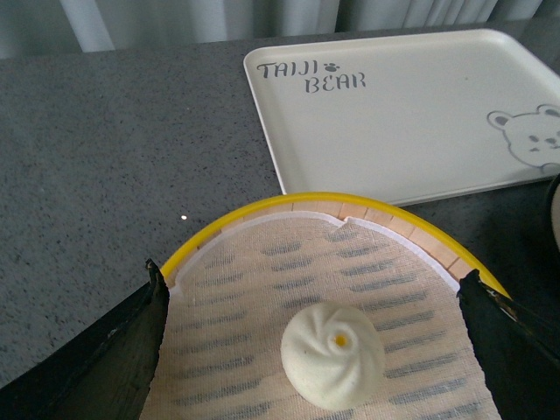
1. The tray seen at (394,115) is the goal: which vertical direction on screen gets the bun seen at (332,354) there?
up
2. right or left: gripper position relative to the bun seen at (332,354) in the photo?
left
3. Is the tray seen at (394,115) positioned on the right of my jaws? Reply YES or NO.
YES
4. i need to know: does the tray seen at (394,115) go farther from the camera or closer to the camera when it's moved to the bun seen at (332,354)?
closer
